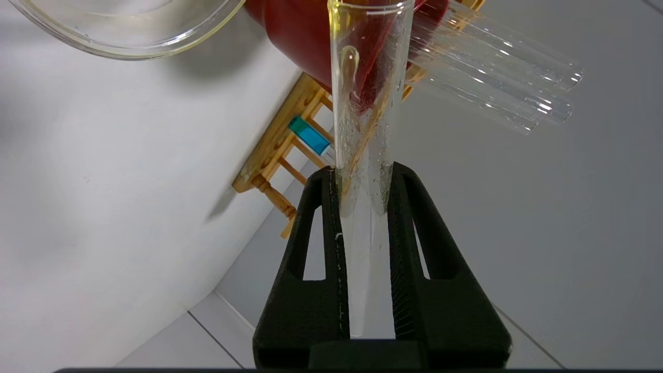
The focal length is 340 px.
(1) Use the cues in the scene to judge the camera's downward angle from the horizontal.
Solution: 7 degrees
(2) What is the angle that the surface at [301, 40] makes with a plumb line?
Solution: 5 degrees
